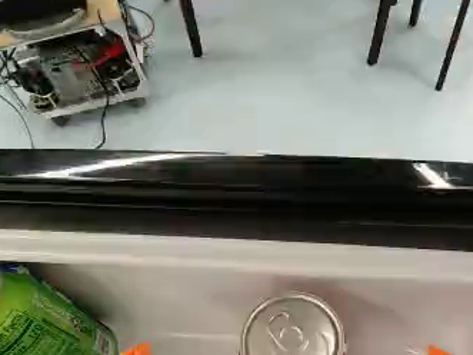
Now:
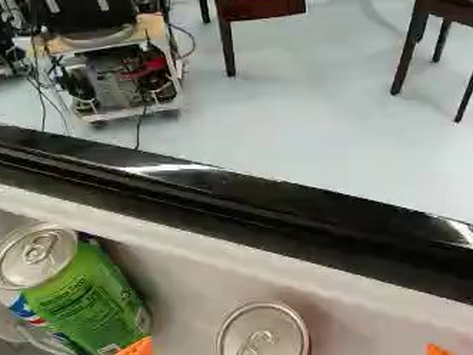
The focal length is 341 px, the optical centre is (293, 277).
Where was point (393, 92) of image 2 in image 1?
[370, 61]
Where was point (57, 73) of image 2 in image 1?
[10, 69]
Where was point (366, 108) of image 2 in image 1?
[343, 80]
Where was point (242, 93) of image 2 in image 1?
[211, 74]
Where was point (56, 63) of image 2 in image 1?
[8, 58]
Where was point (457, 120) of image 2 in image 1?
[439, 88]
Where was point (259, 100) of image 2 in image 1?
[229, 81]
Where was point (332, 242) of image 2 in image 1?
moved
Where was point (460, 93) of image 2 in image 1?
[440, 58]
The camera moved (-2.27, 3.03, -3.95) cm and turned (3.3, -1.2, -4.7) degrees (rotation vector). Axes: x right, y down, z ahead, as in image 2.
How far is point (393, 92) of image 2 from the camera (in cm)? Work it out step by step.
Same point in image 1: (370, 61)
Lens distortion: small
Corrected for the turn = (370, 61) rotated by (-3.3, 1.2, 4.7) degrees = (391, 94)
Shift in x = 391 - 393 = -2 px, too small to triangulate
Estimated depth ≈ 169.6 cm
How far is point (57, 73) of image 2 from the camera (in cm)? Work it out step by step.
Same point in image 1: (10, 69)
Lens distortion: too large to triangulate
Estimated depth ≈ 143.0 cm
